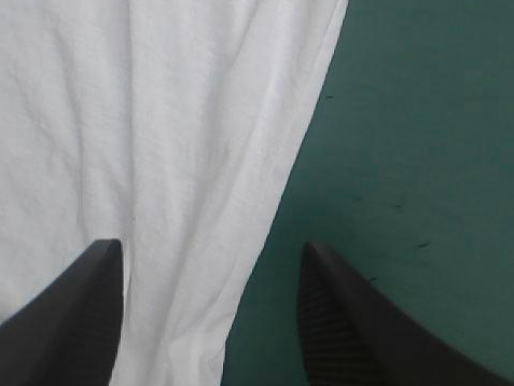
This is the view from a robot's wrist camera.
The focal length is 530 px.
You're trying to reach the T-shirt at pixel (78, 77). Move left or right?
left
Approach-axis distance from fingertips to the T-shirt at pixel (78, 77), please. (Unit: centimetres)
around 20.8 centimetres
